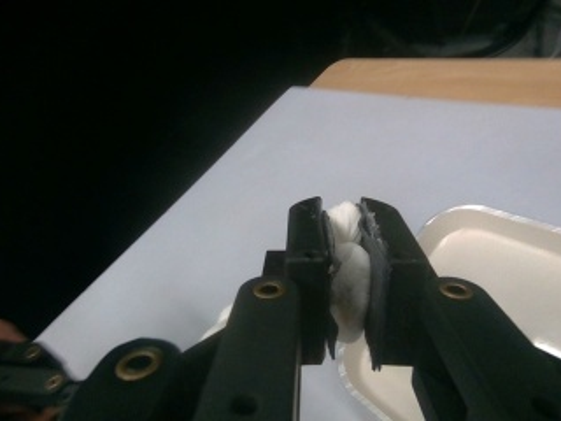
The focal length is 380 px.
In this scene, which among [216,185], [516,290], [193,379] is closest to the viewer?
[193,379]

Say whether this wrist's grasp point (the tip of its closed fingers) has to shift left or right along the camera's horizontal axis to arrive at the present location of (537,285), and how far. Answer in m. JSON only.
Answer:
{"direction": "right", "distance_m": 0.140}

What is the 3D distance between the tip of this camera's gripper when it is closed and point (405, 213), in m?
0.21

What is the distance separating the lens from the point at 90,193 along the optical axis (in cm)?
82.9

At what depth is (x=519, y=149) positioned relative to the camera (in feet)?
0.96

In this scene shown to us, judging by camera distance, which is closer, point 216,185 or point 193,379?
point 193,379

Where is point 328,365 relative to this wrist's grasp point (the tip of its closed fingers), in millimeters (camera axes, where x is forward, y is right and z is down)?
(143, 17, 98)

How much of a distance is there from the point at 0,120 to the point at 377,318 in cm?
84.9

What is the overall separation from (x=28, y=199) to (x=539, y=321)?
2.797 ft

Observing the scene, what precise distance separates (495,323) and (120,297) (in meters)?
0.42

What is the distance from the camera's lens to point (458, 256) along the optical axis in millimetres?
257

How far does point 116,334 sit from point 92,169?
0.54m

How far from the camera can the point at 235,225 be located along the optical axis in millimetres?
403

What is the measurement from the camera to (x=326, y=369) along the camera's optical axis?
0.25m

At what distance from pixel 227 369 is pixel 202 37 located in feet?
3.21

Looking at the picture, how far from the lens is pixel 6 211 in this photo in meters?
0.75

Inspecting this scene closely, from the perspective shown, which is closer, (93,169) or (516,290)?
(516,290)

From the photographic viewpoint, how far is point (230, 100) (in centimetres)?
97.9

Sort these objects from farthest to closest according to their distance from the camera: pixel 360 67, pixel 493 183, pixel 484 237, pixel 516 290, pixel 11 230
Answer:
pixel 11 230
pixel 360 67
pixel 493 183
pixel 484 237
pixel 516 290

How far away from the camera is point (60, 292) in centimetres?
83.9

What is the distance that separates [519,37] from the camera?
50.01 inches

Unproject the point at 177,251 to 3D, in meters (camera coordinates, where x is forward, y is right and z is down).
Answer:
(0.421, -0.111, 0.045)

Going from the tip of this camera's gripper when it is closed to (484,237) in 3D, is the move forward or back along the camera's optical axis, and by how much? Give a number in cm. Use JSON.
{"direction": "forward", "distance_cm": 14.5}

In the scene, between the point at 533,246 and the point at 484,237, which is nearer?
the point at 533,246

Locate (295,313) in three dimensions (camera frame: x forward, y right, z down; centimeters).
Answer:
(6.6, 0.3, 1.8)

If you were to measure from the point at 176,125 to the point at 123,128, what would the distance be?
0.12 meters

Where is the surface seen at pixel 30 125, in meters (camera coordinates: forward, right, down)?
(0.745, -0.471, -0.161)
